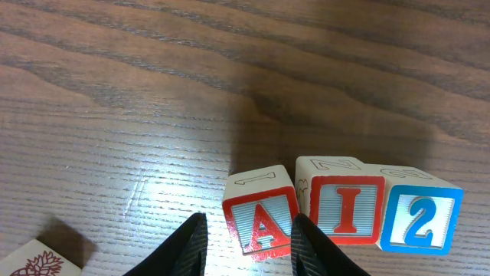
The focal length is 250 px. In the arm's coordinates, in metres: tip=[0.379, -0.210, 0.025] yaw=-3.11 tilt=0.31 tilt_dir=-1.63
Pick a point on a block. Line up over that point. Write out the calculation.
Block: at (261, 210)
Going straight down, the gripper lands at: (244, 224)
Error right in the picture ≈ 0.006 m
Error up in the picture ≈ 0.006 m
Picture right, in the arm's axes = (cos(yaw), sin(yaw)) = (cos(-3.11), sin(-3.11)) = (-1.000, -0.032)
Picture up, in the arm's axes = (-sin(yaw), cos(yaw)) = (0.032, -1.000)
Move = error right * picture right + error up * picture up = 0.006 * (-1.000, -0.032) + 0.006 * (0.032, -1.000) = (-0.006, -0.006) m
Target = tip + move = (0.379, -0.210) + (-0.006, -0.006) = (0.373, -0.216) m
Length of the move = sqrt((-0.006)^2 + (-0.006)^2) = 0.008 m
Lined up already (within 0.02 m)? 0.008 < 0.02, so yes
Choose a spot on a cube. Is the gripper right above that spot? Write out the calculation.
Cube: at (423, 202)
Going straight down, the gripper lands at: (244, 224)
Error right in the picture ≈ 0.070 m
Error up in the picture ≈ 0.009 m
Picture right, in the arm's axes = (cos(yaw), sin(yaw)) = (cos(-3.11), sin(-3.11)) = (-1.000, -0.032)
Picture up, in the arm's axes = (-sin(yaw), cos(yaw)) = (0.032, -1.000)
Move = error right * picture right + error up * picture up = 0.070 * (-1.000, -0.032) + 0.009 * (0.032, -1.000) = (-0.070, -0.011) m
Target = tip + move = (0.379, -0.210) + (-0.070, -0.011) = (0.309, -0.221) m
Length of the move = sqrt((-0.070)^2 + (-0.011)^2) = 0.071 m
Lined up (within 0.02 m)? 0.071 >= 0.02, so no
